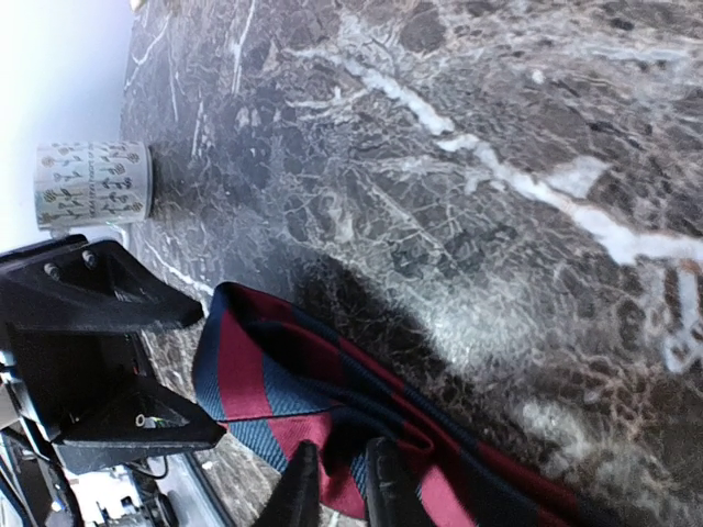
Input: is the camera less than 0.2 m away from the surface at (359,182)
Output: Yes.
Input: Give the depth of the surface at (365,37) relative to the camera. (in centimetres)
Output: 10.7 cm.
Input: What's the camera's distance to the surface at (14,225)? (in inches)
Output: 19.4 in.
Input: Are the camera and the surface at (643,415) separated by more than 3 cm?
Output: Yes.
